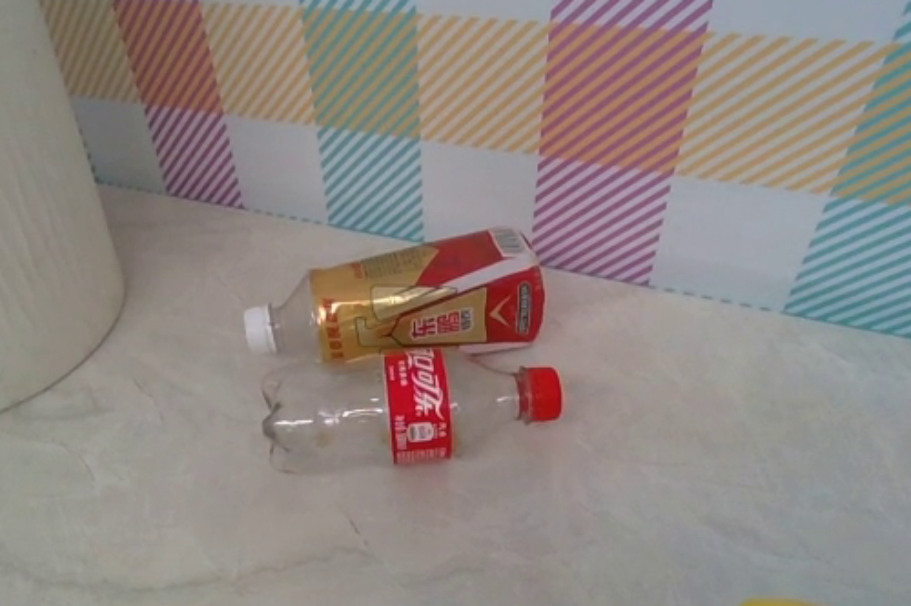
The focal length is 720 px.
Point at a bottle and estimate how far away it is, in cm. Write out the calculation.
Location: (425, 404)
Opposite edges: (262, 423), (561, 390)
Span in pixels = √((561 - 262)² + (423 - 390)²) = 301 px
Real span ≈ 16.0 cm
Depth = focal length · real span / span in pixels = 720 · 16.0 / 301 = 38.3 cm
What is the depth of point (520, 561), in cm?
35.6
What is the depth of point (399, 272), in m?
0.428
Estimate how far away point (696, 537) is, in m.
0.356
